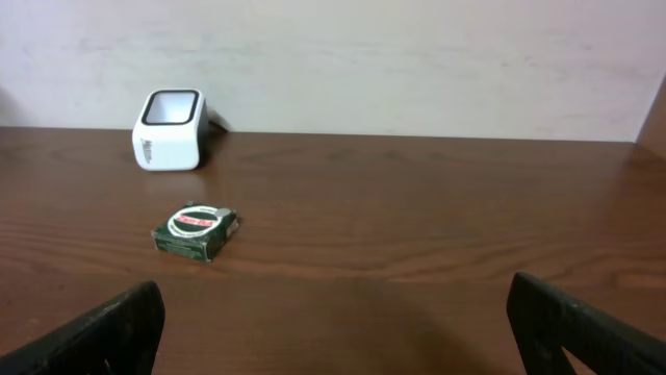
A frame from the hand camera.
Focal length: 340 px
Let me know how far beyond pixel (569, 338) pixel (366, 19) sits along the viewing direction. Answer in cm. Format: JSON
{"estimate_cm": 44}

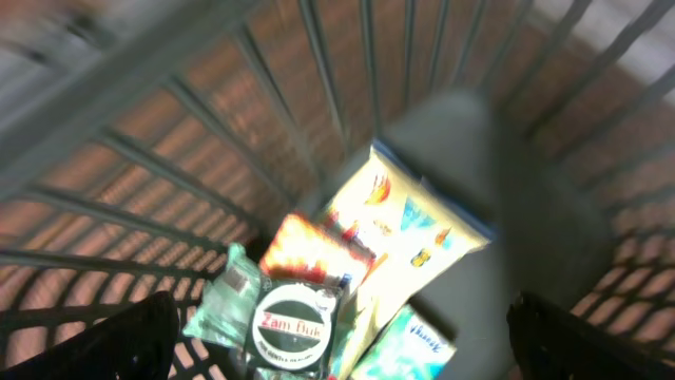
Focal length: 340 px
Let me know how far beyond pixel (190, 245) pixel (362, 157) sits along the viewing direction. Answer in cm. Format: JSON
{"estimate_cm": 8}

